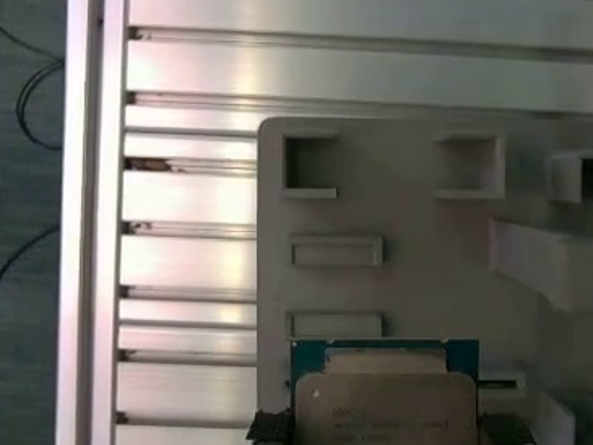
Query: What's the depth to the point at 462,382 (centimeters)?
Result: approximately 14.5 centimeters
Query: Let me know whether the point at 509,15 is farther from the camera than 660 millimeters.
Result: no
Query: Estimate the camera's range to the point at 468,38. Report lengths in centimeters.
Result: approximately 38.3 centimeters
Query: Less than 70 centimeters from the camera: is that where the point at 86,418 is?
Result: yes
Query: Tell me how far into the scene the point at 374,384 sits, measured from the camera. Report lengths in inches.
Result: approximately 5.7 inches
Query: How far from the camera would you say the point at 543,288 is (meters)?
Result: approximately 0.281 meters
